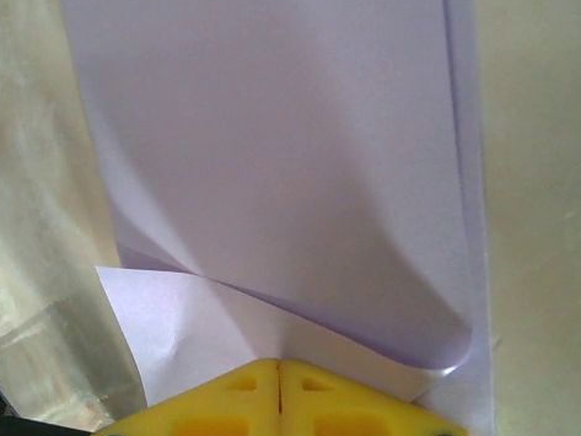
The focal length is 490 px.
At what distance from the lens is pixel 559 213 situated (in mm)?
52

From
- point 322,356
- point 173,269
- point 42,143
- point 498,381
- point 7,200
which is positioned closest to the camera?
point 498,381

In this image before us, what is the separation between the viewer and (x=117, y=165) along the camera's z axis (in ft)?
0.38

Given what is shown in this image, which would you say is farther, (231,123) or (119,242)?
(119,242)

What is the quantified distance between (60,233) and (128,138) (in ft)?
0.23

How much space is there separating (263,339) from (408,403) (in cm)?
3.1

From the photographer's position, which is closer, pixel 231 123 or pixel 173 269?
pixel 231 123

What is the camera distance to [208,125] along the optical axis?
88 mm

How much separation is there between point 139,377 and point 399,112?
121 mm

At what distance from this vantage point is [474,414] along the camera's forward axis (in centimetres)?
6.8

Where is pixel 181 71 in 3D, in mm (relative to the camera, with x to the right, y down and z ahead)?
(-20, -27, 89)

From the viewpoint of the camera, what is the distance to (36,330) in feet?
0.72

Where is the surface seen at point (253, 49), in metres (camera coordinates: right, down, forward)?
(-0.006, -0.027, 0.075)

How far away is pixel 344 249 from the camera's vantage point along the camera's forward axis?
0.243 feet

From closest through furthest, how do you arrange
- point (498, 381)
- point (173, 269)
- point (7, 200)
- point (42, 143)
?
1. point (498, 381)
2. point (173, 269)
3. point (42, 143)
4. point (7, 200)

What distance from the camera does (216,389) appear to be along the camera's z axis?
78 mm

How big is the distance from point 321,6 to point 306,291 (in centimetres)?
4.5

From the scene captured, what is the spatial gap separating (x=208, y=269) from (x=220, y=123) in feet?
0.11

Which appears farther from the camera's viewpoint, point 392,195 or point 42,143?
point 42,143

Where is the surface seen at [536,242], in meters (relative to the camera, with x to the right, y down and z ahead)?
(0.028, 0.003, 0.055)

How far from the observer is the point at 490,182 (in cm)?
5.6

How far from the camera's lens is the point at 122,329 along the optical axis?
0.14 m

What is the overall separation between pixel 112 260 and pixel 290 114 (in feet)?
0.28
